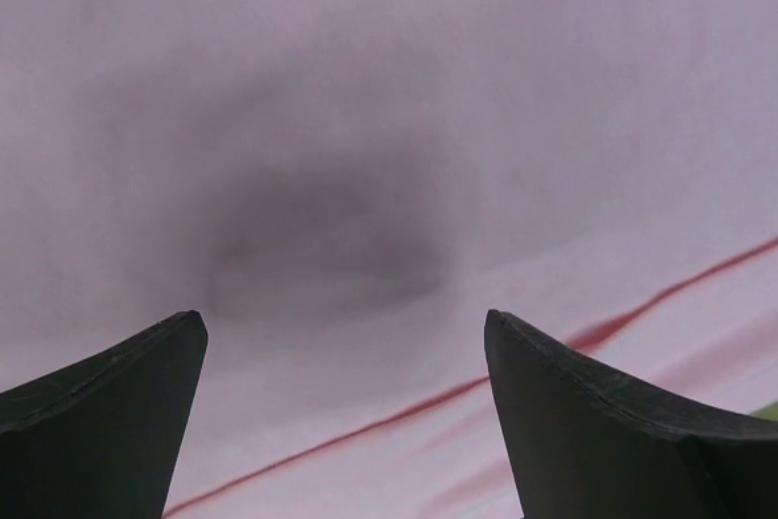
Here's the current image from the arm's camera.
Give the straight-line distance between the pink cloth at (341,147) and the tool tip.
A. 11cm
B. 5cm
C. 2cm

B.

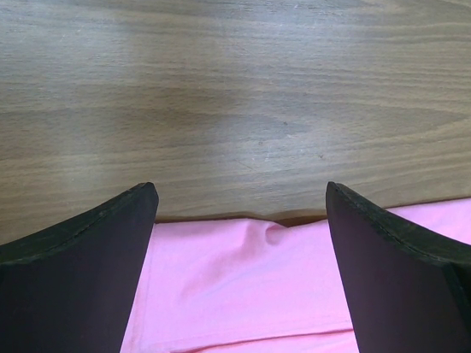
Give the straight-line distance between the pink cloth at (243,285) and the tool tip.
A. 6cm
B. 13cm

B.

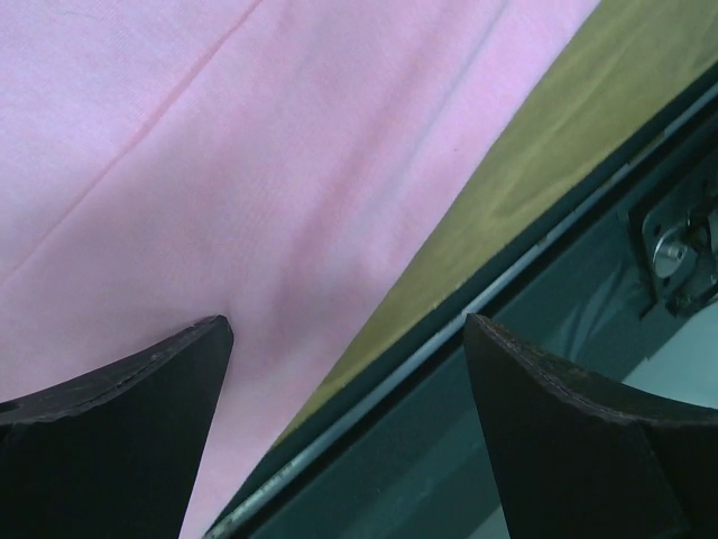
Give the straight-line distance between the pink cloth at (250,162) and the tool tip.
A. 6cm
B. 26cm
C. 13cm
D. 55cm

A.

